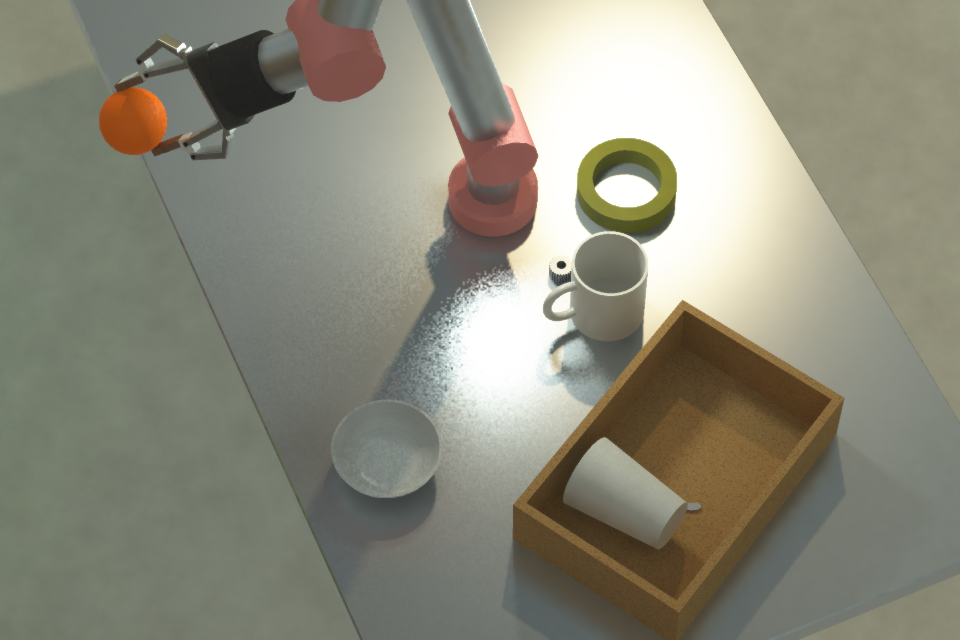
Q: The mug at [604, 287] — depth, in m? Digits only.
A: 2.94
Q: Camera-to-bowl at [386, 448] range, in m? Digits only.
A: 2.83
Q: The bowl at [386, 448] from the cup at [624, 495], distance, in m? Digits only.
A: 0.27
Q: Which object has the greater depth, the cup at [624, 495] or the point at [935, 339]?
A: point at [935, 339]
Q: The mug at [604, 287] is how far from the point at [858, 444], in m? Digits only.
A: 0.32
